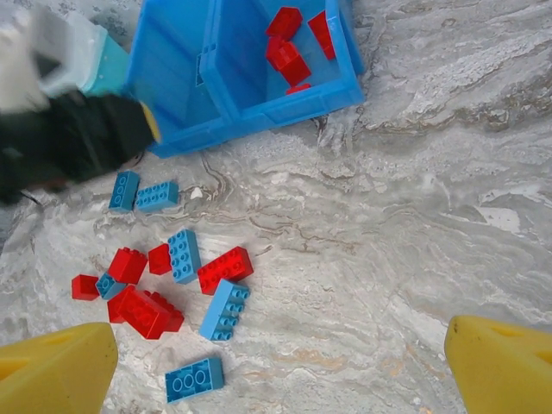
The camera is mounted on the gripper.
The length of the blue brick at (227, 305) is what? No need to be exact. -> 62 millimetres
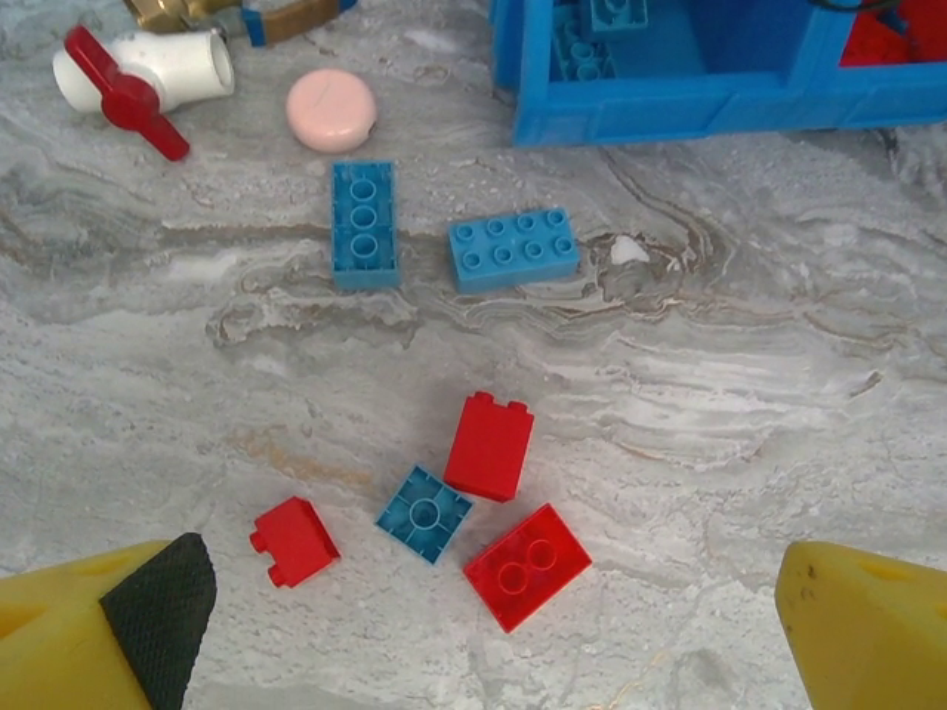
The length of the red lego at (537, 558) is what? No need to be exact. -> 47 millimetres
